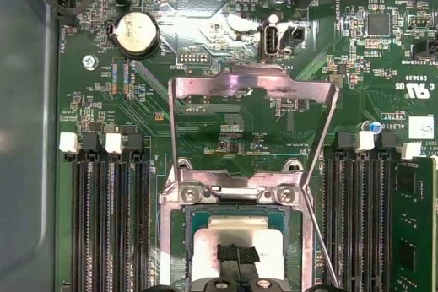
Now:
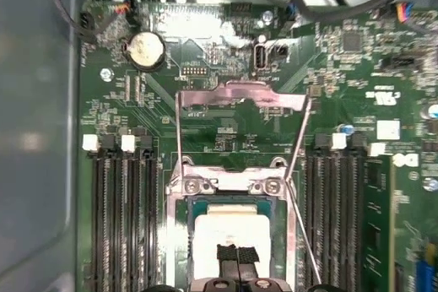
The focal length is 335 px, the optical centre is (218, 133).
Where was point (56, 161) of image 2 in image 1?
[27, 165]
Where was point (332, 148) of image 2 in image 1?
[359, 149]
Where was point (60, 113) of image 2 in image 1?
[32, 107]
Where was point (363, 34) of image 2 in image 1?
[391, 14]
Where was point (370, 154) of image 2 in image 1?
[405, 155]
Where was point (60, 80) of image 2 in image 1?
[32, 68]
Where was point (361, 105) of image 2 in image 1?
[389, 99]
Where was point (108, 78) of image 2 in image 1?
[91, 67]
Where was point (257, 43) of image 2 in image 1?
[268, 24]
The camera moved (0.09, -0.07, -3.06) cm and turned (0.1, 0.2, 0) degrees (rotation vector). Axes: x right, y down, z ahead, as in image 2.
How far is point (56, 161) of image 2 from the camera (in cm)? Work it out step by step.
In image 1: (27, 165)
Lens distortion: small
Corrected for the turn = (27, 165) rotated by (-0.1, -0.2, 0) degrees = (25, 166)
Parallax in x = 25 - 56 = -31 px
Pixels from centre = 25 - 218 = -193 px
Depth = (focal length × move right - pixels from centre × move ahead) / parallax = (335 × 0.09 - (-193) × (-3.06)) / (-31) = (30.15 - 590.58) / (-31) = -560.43 / (-31) = 18.1 cm
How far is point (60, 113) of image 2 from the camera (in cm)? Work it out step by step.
In image 1: (32, 107)
Lens distortion: small
Corrected for the turn = (32, 107) rotated by (-0.1, -0.2, 0) degrees = (30, 108)
Parallax in x = 30 - 60 = -30 px
Pixels from centre = 30 - 218 = -188 px
Depth = (focal length × move right - pixels from centre × move ahead) / parallax = (335 × 0.09 - (-188) × (-3.06)) / (-30) = (30.15 - 575.28) / (-30) = -545.13 / (-30) = 18.2 cm
